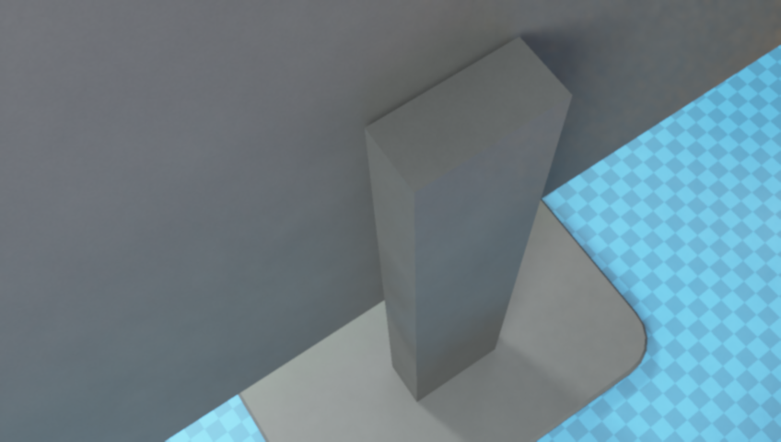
Between the spot at pixel x=469, y=245 and the spot at pixel x=656, y=286, the more distant from the lens is the spot at pixel x=656, y=286.
Between the spot at pixel x=613, y=356 and the spot at pixel x=554, y=1, the more distant from the lens is the spot at pixel x=613, y=356.
Between the spot at pixel x=497, y=332 and the spot at pixel x=651, y=191, the more distant from the lens is the spot at pixel x=651, y=191.
Measured in 3D, the distance from the spot at pixel x=656, y=286 to the spot at pixel x=466, y=386 is 13.3 cm.
The distance from the camera to the spot at pixel x=466, y=386 is 48.0 cm.
